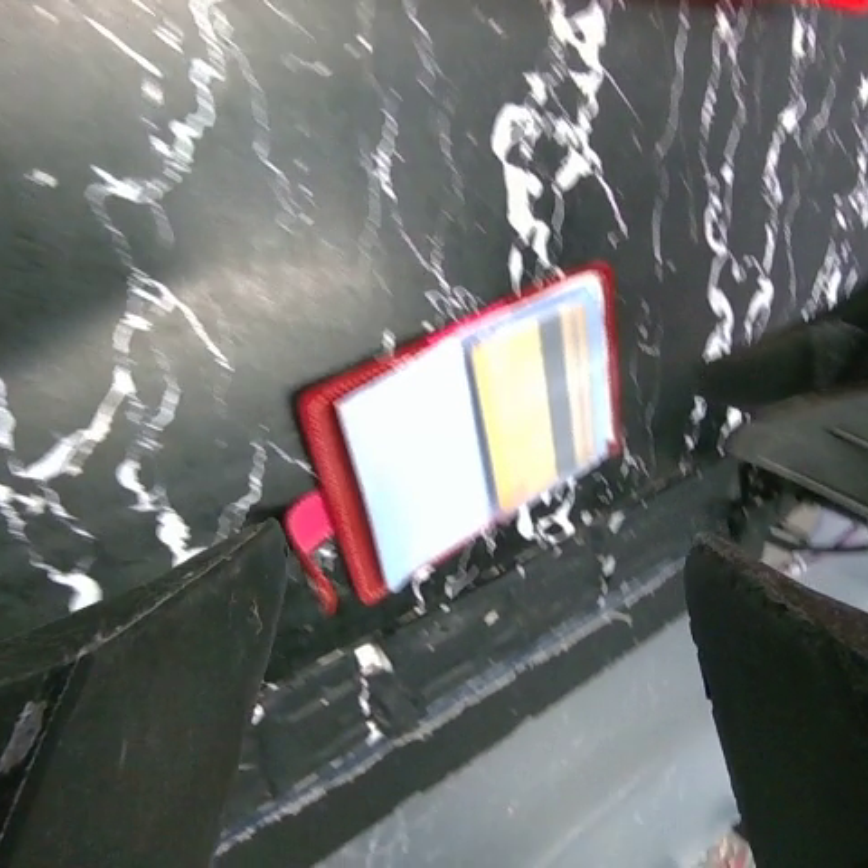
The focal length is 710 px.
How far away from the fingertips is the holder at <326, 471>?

about 13.3 cm

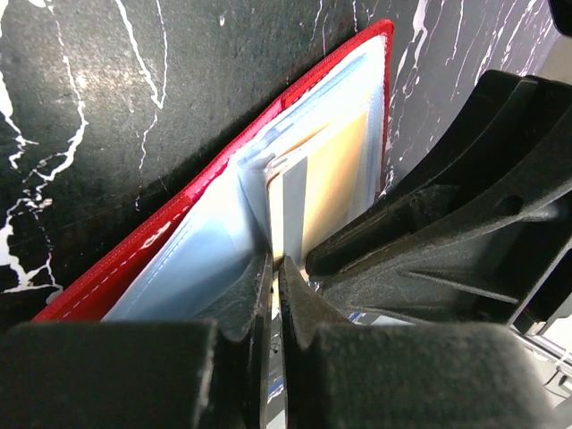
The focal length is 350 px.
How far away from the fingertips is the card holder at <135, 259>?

about 6.6 cm

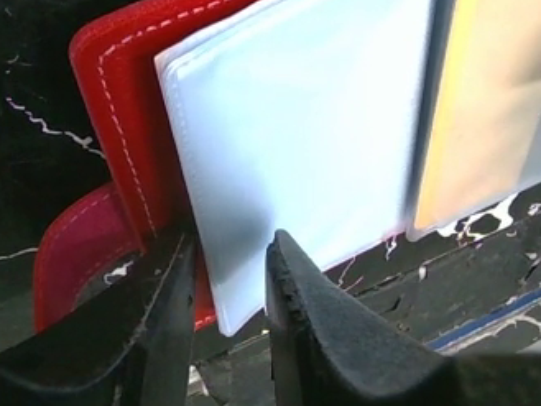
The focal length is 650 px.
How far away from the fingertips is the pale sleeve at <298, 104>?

about 4.0 cm

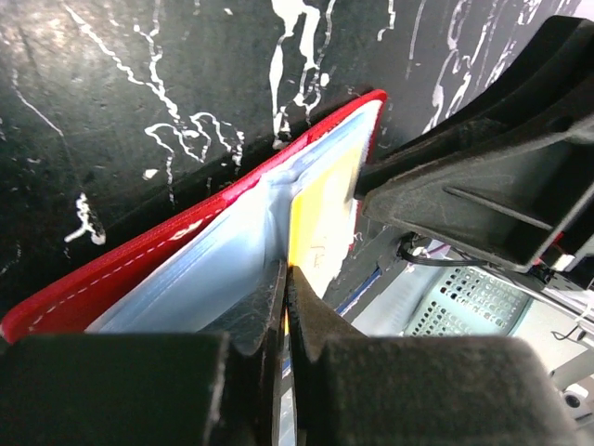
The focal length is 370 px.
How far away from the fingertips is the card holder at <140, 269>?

about 6.4 cm

